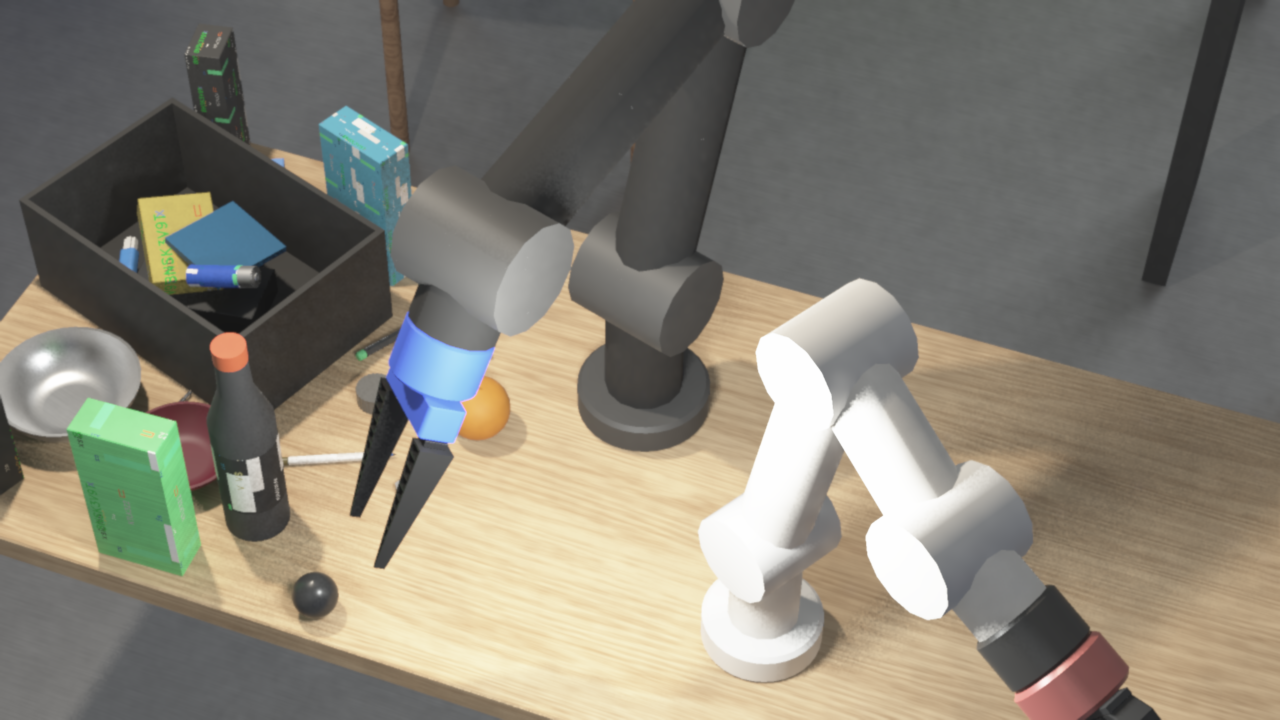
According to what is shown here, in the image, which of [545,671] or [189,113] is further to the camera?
[189,113]

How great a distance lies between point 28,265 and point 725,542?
6.013ft

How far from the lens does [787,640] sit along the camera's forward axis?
1970 millimetres

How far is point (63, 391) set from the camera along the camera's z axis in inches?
86.46

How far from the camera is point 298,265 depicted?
2.32m

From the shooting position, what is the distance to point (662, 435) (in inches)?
84.29

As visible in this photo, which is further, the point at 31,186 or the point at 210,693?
the point at 31,186

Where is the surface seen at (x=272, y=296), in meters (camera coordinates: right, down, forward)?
(-0.368, -0.064, 2.277)

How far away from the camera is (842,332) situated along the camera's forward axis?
5.421 ft

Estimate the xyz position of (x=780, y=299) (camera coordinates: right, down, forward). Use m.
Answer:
(0.142, -0.061, 2.300)

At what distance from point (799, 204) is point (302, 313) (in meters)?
1.49

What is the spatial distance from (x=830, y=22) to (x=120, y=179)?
177.6 cm

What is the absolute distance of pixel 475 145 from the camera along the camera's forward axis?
141.57 inches

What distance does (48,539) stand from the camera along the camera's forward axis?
2078mm

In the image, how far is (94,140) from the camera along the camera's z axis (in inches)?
141.39

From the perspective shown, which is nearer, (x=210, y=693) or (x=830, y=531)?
(x=830, y=531)

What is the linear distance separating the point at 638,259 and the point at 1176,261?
5.361ft

